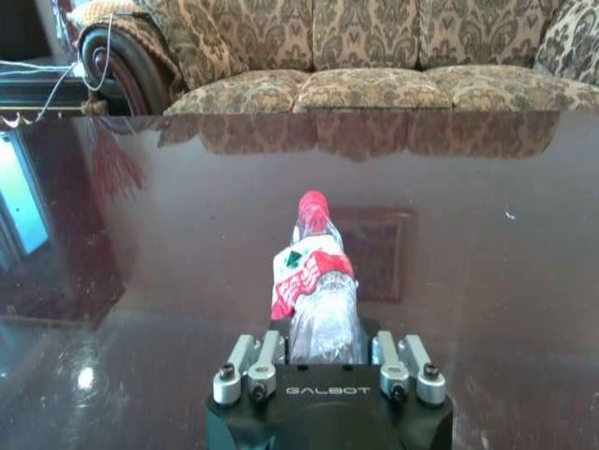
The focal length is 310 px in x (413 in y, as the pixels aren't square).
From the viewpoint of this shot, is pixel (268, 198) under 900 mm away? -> yes
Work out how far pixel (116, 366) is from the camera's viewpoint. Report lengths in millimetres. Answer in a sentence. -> The camera is 248 mm from pixel (116, 366).
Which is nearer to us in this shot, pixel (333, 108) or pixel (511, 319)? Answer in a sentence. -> That would be pixel (511, 319).
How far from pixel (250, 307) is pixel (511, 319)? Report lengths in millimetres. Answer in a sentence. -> The distance is about 236 mm.
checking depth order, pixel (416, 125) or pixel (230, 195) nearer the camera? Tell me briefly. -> Pixel (230, 195), it seems.
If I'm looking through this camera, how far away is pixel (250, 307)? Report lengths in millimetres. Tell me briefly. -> About 291 mm from the camera.
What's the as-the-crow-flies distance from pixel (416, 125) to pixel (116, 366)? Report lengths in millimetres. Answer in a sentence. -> I get 631 mm.
